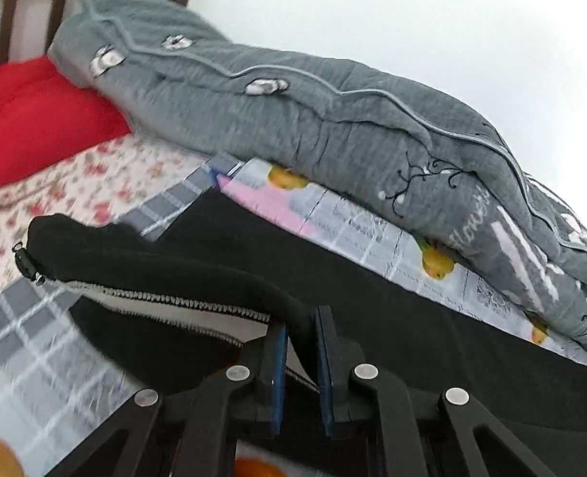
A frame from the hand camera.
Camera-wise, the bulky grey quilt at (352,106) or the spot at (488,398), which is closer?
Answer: the spot at (488,398)
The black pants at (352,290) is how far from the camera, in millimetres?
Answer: 314 millimetres
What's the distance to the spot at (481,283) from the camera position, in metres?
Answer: 0.381 metres
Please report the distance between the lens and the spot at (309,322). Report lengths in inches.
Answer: 4.5 inches
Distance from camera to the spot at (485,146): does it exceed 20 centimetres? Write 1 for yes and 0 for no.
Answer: 1
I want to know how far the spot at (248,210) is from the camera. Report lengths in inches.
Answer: 13.8 inches
